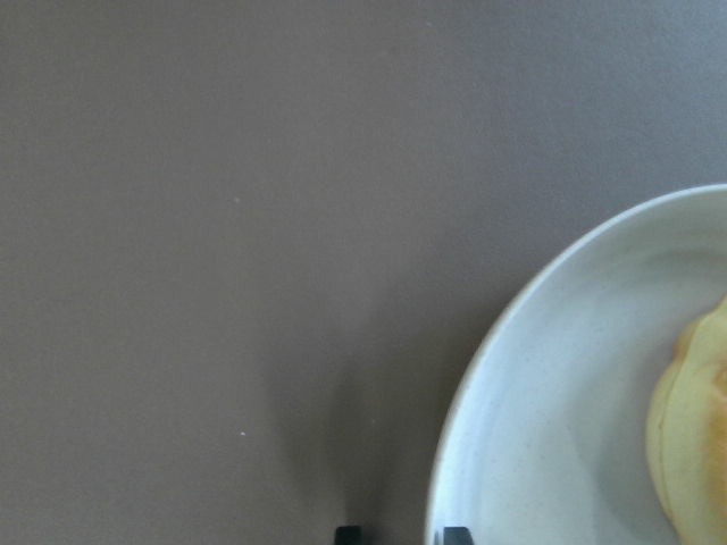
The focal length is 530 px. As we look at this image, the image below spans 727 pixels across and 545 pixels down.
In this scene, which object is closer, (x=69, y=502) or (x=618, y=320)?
(x=69, y=502)

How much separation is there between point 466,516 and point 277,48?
0.536ft

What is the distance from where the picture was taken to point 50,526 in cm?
15.0

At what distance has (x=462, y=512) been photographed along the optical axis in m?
0.169

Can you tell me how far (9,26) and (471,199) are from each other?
15.5 centimetres

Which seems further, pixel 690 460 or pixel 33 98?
pixel 690 460

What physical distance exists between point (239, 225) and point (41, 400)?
0.251 ft

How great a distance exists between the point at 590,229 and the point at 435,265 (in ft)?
0.185

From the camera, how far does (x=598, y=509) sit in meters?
0.183

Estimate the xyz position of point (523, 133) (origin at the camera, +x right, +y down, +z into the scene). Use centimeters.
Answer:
(5.5, -4.9, 18.2)

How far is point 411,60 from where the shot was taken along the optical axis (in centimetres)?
17.9

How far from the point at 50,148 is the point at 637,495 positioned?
22.4 centimetres

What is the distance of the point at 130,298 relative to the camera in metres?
0.159

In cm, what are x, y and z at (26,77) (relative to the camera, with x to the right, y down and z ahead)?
(-10.3, -6.0, 16.0)

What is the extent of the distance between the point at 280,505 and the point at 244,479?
1.3cm

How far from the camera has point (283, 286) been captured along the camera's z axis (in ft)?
0.544

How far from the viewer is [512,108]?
183mm

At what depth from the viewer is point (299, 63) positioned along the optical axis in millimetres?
173

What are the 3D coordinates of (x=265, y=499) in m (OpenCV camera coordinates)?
(-0.030, 0.067, 0.159)

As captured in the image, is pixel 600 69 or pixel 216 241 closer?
pixel 216 241

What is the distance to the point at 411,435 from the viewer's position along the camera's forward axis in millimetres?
168
